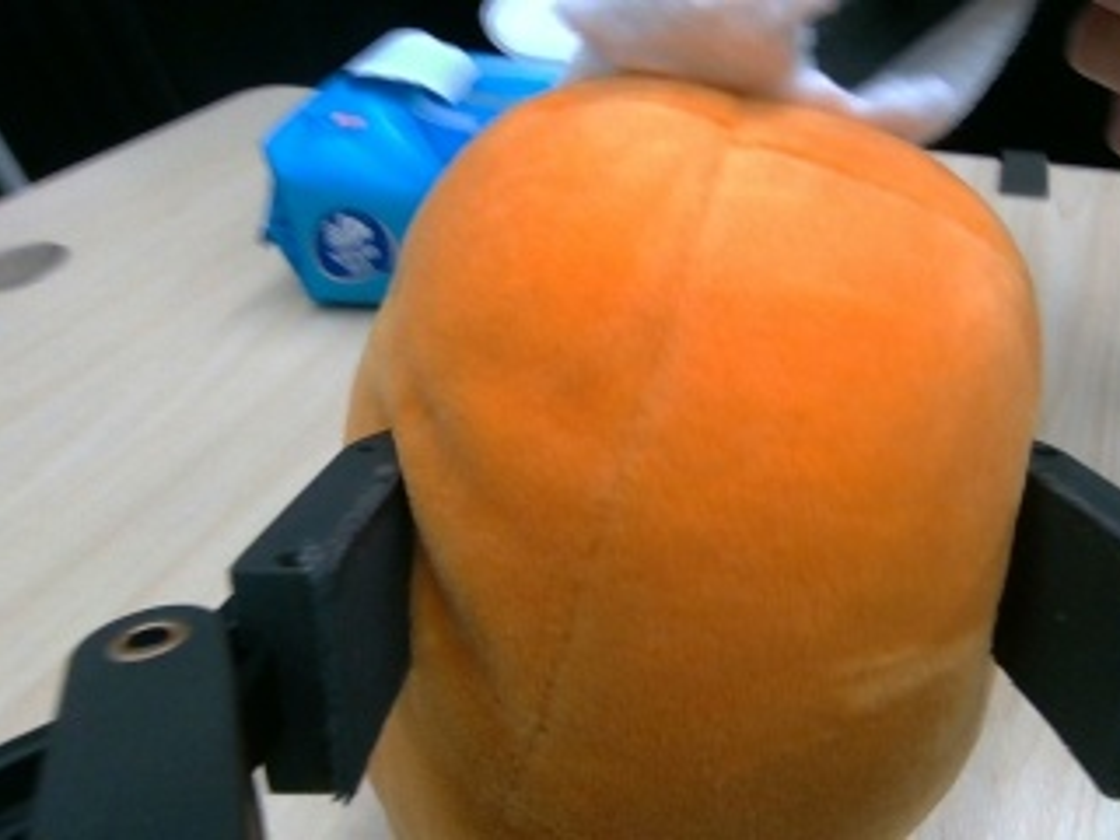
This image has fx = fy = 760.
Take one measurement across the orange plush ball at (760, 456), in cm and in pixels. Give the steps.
True size ≈ 6.5 cm
Edges: (400, 456), (1027, 456)
Size in the image = 1027 - 400 = 627 px
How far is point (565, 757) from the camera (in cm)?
6.9
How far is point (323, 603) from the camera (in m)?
0.06
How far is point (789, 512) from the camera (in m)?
0.07
